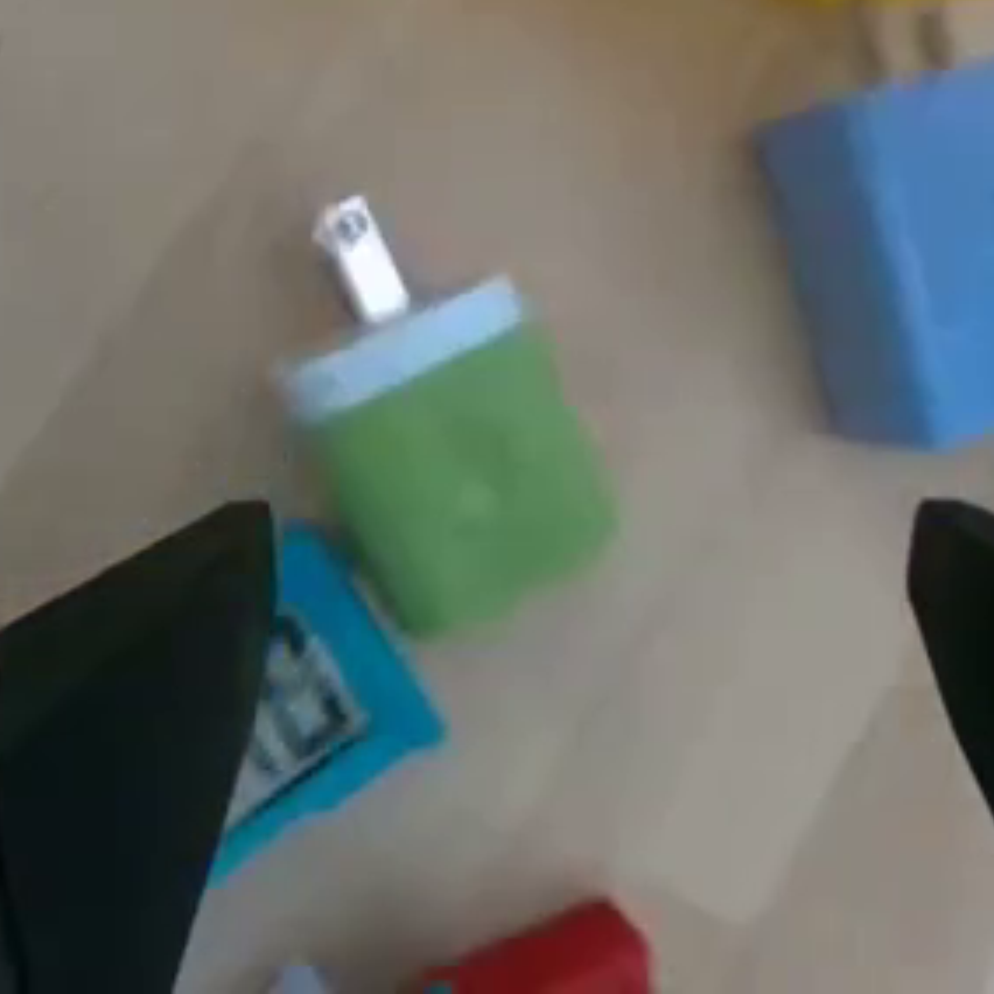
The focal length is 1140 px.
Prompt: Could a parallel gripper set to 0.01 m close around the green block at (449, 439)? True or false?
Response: False

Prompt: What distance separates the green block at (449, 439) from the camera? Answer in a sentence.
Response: The distance between the lens and the green block at (449, 439) is 0.153 m.

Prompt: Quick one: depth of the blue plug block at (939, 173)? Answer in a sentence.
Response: Looking through the camera, the blue plug block at (939, 173) is about 0.169 m away.

